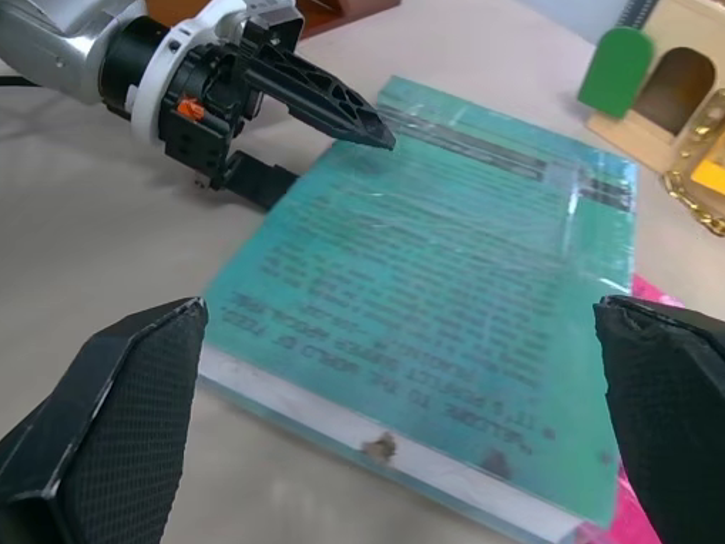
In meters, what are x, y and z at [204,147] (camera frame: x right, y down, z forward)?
(-0.079, -0.062, 0.277)

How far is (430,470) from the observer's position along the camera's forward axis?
198 millimetres

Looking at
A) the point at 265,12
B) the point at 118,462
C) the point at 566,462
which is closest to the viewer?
the point at 118,462

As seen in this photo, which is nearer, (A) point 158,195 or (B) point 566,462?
(B) point 566,462

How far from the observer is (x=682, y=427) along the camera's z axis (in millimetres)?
73

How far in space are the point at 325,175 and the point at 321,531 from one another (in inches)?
6.17

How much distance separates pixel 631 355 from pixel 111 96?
0.267 m

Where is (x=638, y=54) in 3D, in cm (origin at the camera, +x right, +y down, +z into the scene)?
(20.4, -16.1, 41.4)

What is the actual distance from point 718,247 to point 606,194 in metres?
0.162

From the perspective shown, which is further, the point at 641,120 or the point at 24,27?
the point at 641,120

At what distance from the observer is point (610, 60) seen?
430 millimetres

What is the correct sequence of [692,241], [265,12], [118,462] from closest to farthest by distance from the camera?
1. [118,462]
2. [265,12]
3. [692,241]

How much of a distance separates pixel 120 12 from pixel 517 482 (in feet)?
0.880

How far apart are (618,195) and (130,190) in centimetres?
27.2

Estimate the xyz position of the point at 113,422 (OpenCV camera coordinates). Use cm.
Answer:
(-2.9, 1.8, 6.5)

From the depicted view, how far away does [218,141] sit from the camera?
273 mm

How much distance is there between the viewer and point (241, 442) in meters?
0.227

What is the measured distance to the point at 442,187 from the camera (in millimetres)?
285

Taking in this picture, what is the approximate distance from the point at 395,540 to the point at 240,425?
0.076 m

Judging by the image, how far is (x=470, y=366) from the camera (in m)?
0.212

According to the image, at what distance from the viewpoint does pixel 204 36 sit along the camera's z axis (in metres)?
0.268

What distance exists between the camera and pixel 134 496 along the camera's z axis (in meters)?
0.069

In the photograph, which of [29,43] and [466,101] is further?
[466,101]
